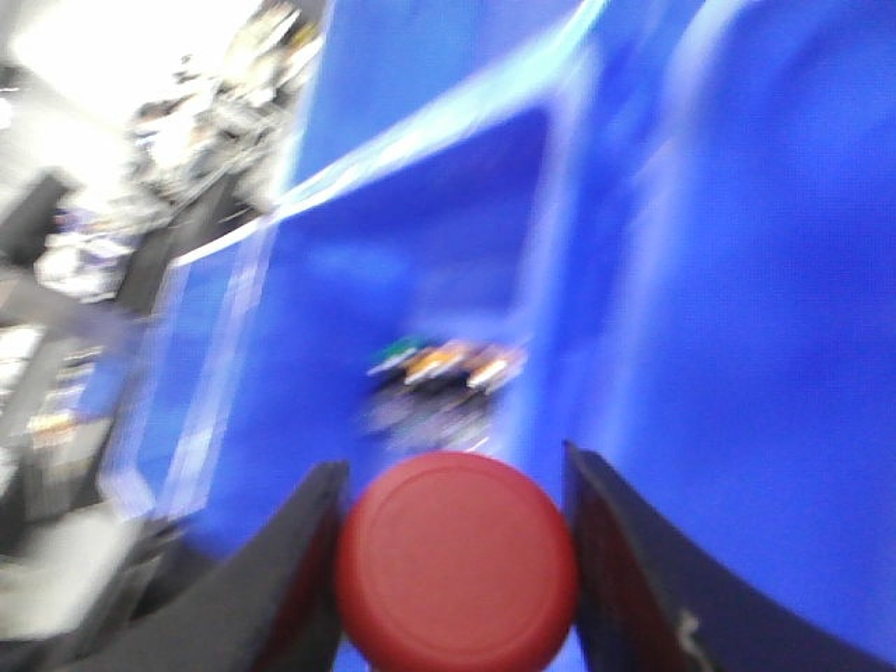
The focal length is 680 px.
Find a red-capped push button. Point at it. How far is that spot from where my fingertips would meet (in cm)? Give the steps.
Where the fingertips would meet: pixel (457, 507), depth ≈ 11.7 cm
Red-capped push button: pixel (458, 574), depth ≈ 9.3 cm
Forward = object depth - fingertip depth = 9.3 - 11.7 = -2.4 cm
Right of the fingertips ≈ 0.0 cm
Down from the fingertips ≈ 0.2 cm
Distance = √(forward² + right² + down²) = √((-2.4)² + 0.0² + 0.2²) = 2.4 cm
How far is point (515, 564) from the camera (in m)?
0.094
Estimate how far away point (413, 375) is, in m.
0.599
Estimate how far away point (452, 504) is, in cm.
9.9
